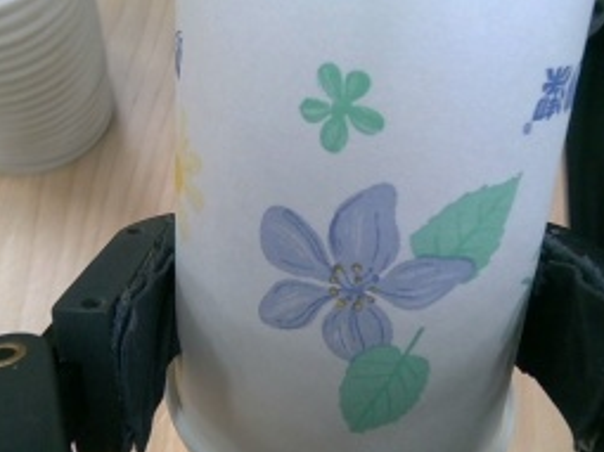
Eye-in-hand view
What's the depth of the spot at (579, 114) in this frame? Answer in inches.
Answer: About 12.5 inches
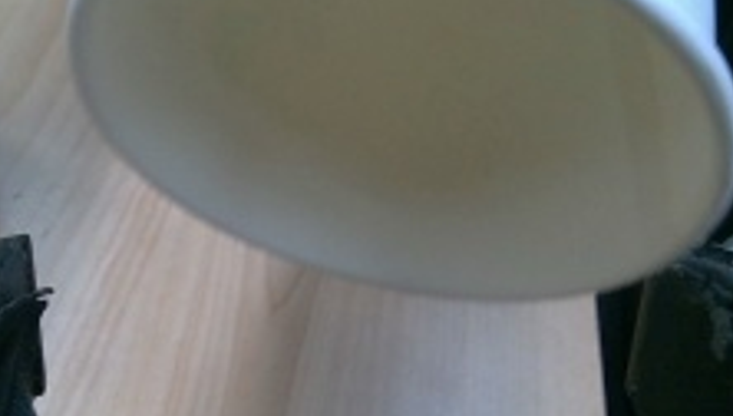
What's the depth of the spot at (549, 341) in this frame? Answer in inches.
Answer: About 11.0 inches
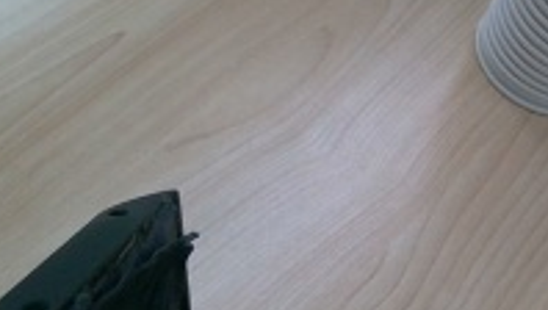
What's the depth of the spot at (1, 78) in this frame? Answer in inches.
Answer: About 10.7 inches
